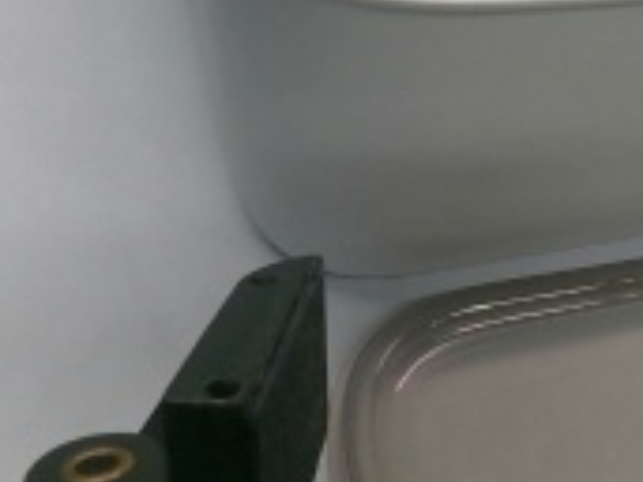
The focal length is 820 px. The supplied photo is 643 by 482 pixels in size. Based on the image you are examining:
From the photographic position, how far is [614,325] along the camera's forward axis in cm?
17.8

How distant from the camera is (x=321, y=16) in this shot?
0.13 meters

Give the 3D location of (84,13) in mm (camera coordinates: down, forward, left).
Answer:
(-64, 243, 65)

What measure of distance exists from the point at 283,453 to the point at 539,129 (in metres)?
0.09

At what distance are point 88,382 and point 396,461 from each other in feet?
0.20

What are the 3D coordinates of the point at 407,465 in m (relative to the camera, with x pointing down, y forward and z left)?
(0.043, 0.155, -0.017)

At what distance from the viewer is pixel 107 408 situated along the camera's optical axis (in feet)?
0.53

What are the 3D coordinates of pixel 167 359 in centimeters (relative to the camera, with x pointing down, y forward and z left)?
(2.4, 16.9, 3.0)

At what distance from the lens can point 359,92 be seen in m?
0.14

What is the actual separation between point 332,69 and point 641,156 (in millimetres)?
72

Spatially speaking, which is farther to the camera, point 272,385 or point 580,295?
point 580,295

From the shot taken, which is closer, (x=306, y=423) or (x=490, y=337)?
(x=306, y=423)

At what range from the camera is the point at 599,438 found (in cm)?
15.9

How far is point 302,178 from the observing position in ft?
0.52

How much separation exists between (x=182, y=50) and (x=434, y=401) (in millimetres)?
126

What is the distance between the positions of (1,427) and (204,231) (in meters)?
0.06

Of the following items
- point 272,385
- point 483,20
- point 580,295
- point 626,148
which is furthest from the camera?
point 580,295

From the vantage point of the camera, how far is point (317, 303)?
3.74 inches

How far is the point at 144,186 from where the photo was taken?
0.20 meters

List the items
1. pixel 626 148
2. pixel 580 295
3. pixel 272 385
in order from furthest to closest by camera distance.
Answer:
1. pixel 580 295
2. pixel 626 148
3. pixel 272 385

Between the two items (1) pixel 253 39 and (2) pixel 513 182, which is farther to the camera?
(2) pixel 513 182

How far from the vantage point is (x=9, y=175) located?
7.89 inches

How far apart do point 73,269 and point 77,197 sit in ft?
0.07
